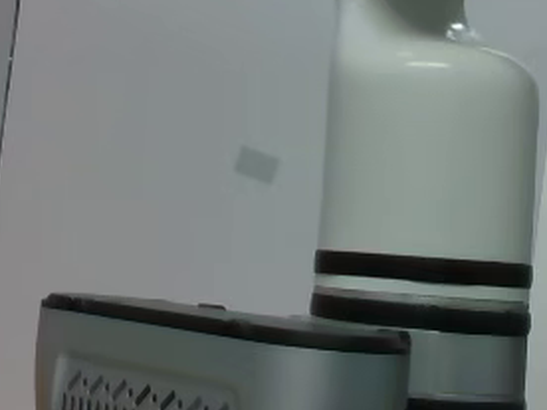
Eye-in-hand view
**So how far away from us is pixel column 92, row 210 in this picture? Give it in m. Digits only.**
0.892

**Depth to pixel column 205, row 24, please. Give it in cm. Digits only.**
87.9

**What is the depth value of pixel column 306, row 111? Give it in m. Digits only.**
0.865

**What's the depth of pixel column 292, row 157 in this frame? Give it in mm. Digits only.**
865

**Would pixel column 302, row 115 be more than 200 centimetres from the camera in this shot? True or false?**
false

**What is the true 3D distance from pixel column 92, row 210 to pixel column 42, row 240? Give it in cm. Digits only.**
4.4

